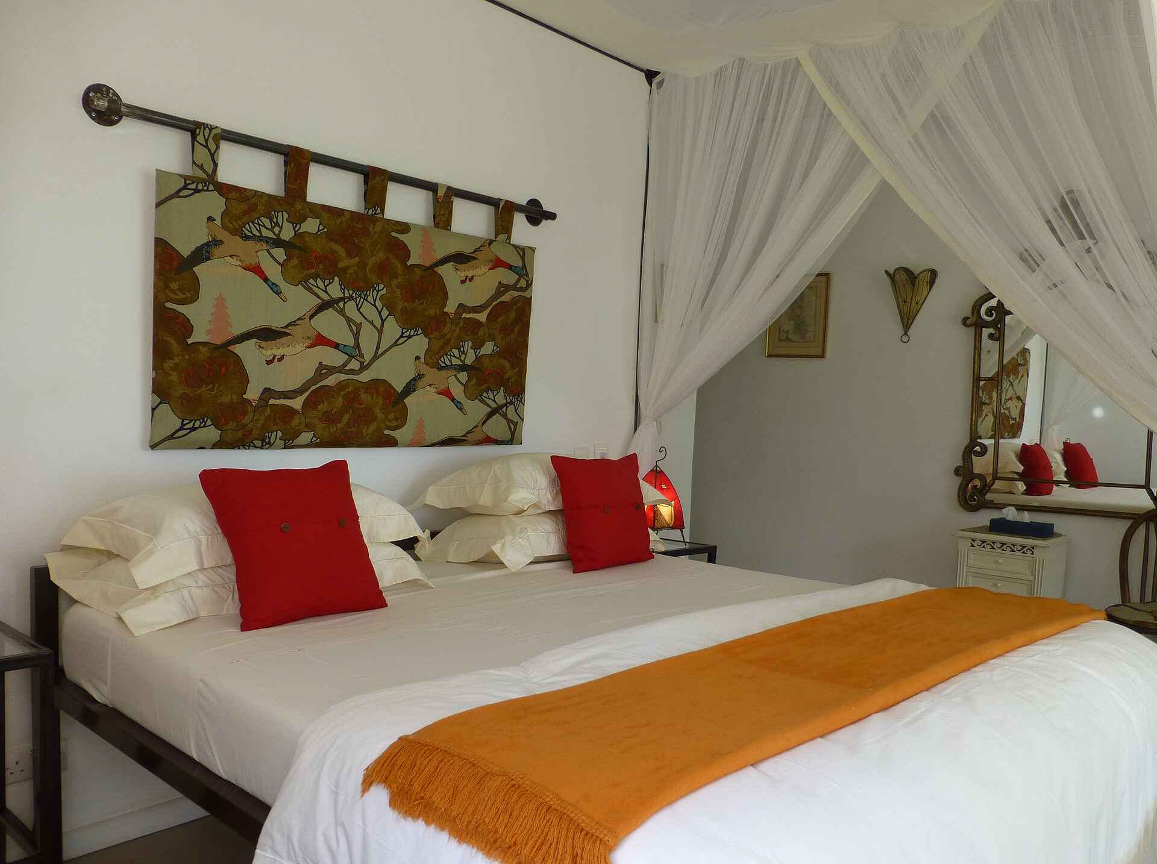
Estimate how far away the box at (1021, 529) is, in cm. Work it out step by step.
Endpoints: (988, 524), (1055, 532)
True span ≈ 25.5 cm
Apparent span = √((1055 − 988)² + (532 − 524)²) = 67 px
Focal length ≈ 800 px
Depth = focal length × true span ÷ apparent span = 800 × 25.5 ÷ 67 = 304.5 cm
